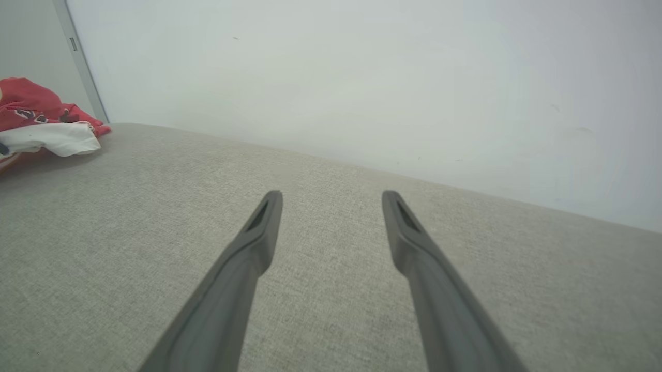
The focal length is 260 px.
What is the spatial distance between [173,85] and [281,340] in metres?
0.743

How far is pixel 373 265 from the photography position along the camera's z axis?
19.8 cm

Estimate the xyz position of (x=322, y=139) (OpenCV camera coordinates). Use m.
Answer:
(-0.017, -0.097, 0.564)

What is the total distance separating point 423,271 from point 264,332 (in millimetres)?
124

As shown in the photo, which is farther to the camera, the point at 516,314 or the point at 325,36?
the point at 325,36

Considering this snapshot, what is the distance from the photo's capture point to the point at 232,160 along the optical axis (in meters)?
0.362

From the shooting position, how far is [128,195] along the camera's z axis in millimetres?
269

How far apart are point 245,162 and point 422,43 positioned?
34.3cm

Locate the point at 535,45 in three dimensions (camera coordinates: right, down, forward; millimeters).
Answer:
(301, -202, 359)

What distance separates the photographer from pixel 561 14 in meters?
0.332

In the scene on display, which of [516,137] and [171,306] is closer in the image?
[171,306]

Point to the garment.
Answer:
(46, 118)

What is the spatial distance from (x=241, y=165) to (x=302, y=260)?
20.0 cm

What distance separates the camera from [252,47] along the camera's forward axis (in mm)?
531

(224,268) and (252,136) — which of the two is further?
(252,136)

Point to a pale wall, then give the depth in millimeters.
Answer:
[362, 77], 473 millimeters

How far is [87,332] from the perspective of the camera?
0.146 metres

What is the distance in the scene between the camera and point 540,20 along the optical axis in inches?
13.56

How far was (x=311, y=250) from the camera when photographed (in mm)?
209
